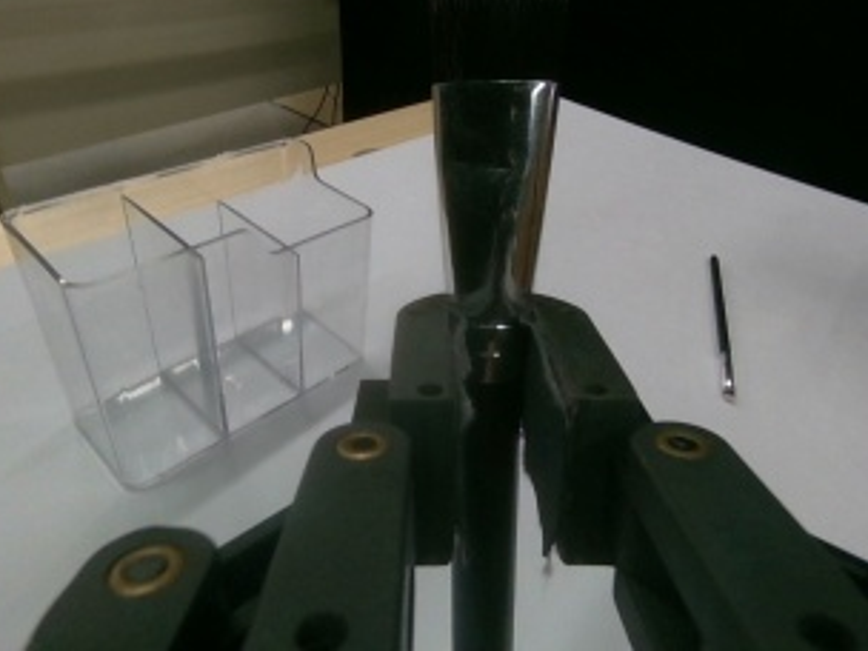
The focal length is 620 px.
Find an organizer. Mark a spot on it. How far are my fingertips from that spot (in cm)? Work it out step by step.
Where the fingertips would meet: at (486, 344), depth ≈ 11.2 cm
Organizer: at (195, 281), depth ≈ 21.3 cm
Forward = object depth - fingertip depth = 21.3 - 11.2 = 10.1 cm
Right of the fingertips ≈ -9.0 cm
Down from the fingertips ≈ -1.6 cm
Total distance = √(forward² + right² + down²) = √(10.1² + (-9.0)² + (-1.6)²) = 13.6 cm
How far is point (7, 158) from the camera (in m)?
1.32
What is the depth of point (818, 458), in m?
0.30
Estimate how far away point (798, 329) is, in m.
0.38
